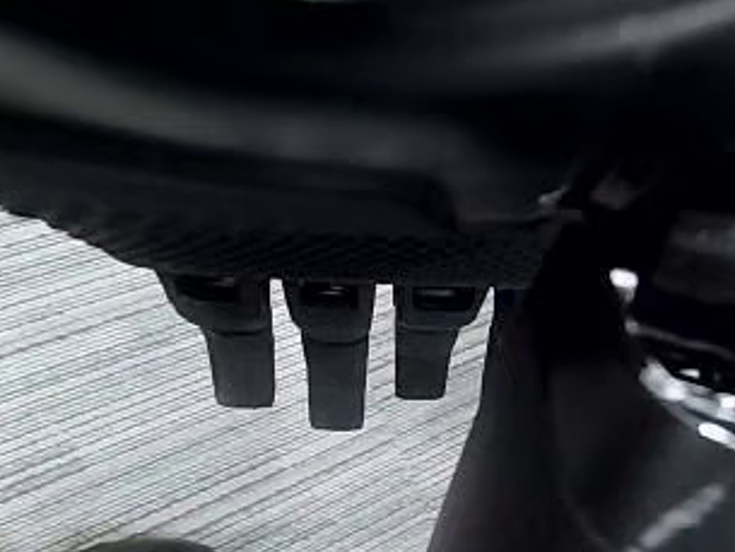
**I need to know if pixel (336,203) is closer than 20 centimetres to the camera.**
yep

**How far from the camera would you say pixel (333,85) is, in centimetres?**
5.6 centimetres

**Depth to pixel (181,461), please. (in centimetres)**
59.4 centimetres

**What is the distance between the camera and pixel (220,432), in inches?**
24.0 inches

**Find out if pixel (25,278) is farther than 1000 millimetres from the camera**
nope

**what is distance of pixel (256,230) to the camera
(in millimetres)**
76 millimetres

